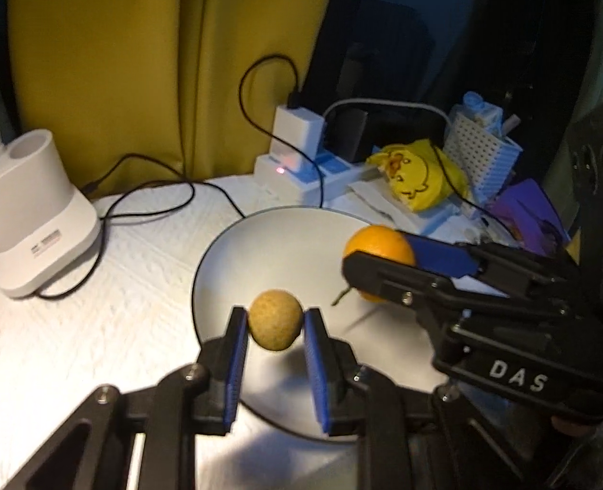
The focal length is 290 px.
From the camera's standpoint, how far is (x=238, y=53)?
204mm

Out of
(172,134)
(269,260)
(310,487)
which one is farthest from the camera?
(172,134)

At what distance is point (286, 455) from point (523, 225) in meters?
0.408

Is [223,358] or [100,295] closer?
[223,358]

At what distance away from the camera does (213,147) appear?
0.878 feet

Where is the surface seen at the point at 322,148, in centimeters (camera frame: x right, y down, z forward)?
(2.6, -11.4, 33.5)

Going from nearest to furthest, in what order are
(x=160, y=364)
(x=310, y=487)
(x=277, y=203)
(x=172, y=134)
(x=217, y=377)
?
(x=217, y=377) → (x=310, y=487) → (x=160, y=364) → (x=172, y=134) → (x=277, y=203)

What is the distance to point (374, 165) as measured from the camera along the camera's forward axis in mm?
336

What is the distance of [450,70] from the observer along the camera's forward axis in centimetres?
49.0

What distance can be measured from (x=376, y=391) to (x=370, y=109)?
289 mm

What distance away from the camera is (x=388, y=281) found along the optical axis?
0.121 metres

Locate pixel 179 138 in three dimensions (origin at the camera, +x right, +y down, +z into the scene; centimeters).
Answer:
(-11.3, -10.1, 24.4)

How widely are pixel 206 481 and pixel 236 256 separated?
0.467 feet

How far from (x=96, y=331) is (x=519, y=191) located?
22.92 inches

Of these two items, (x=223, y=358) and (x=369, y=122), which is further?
(x=369, y=122)

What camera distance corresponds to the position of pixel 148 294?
0.175 meters

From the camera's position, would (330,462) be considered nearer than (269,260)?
Yes

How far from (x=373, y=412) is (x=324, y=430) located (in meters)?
0.015

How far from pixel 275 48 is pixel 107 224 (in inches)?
8.23

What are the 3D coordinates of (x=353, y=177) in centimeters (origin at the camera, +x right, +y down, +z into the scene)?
(5.8, -7.5, 31.6)

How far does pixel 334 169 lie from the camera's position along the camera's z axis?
0.308m

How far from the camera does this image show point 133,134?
0.214m

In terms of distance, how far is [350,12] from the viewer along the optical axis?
0.890 ft
